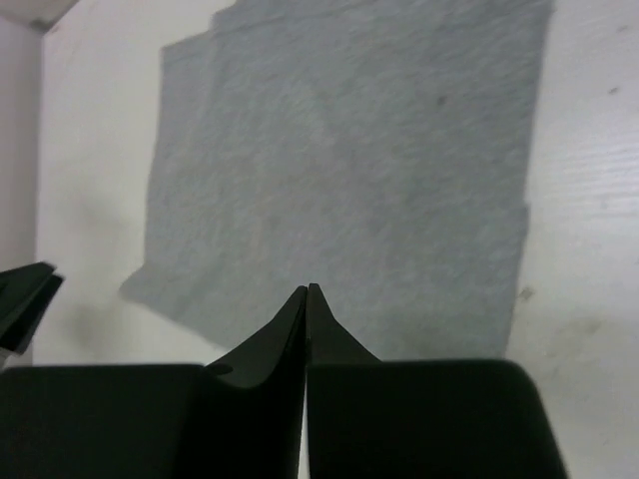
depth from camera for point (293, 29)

309 mm.

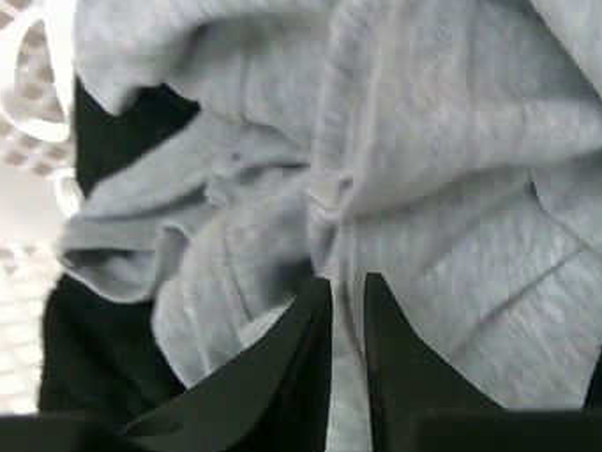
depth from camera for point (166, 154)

234 mm.

